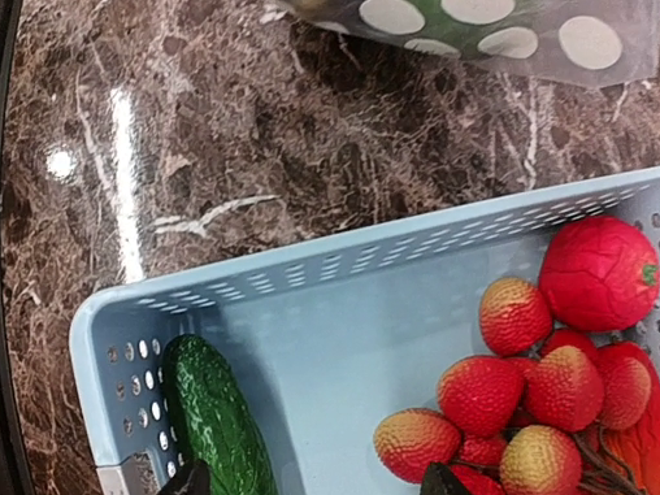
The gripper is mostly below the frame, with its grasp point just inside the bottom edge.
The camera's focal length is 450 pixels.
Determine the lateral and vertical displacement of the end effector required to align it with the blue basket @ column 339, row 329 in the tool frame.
0.012 m to the right and 0.046 m down.
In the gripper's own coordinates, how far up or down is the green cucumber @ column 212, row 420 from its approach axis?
0.056 m down.
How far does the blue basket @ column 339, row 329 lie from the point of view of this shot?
Around 0.232 m.
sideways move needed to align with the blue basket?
0.012 m to the right.
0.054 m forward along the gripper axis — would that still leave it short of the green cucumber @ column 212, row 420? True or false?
True.
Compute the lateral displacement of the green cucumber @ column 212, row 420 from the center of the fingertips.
0.045 m to the left.
